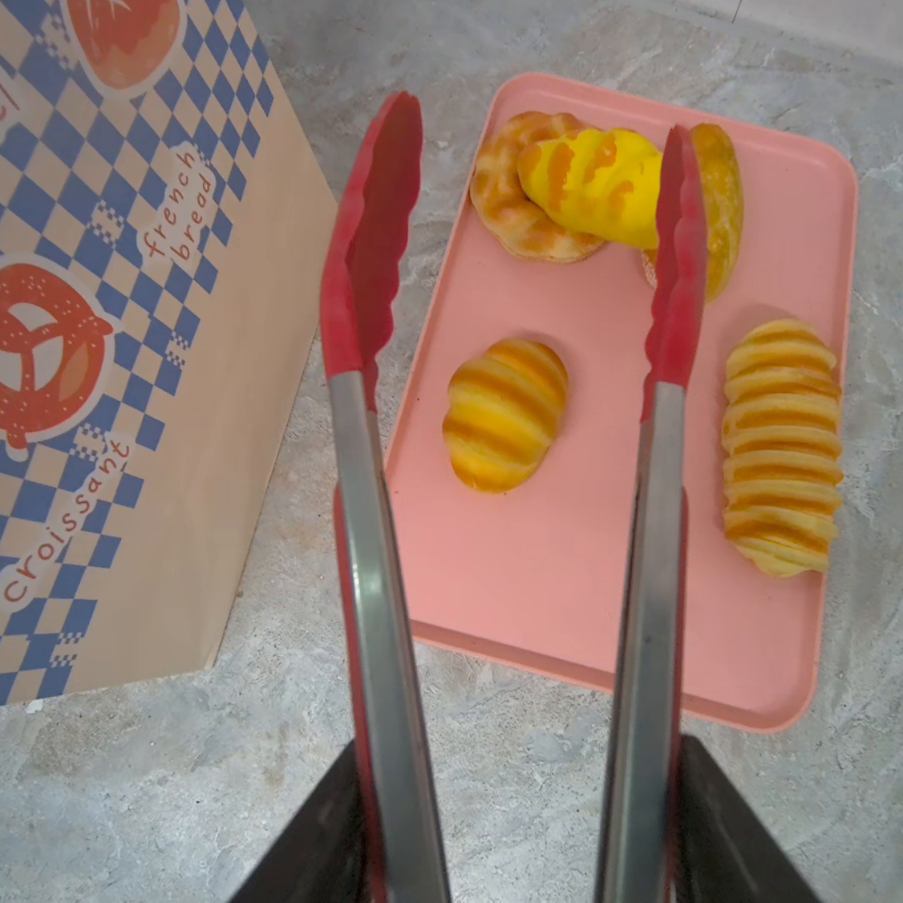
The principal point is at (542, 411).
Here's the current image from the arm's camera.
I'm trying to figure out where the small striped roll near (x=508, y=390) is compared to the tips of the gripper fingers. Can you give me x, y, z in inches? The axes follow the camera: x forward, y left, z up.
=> (8.0, 0.2, 3.4)
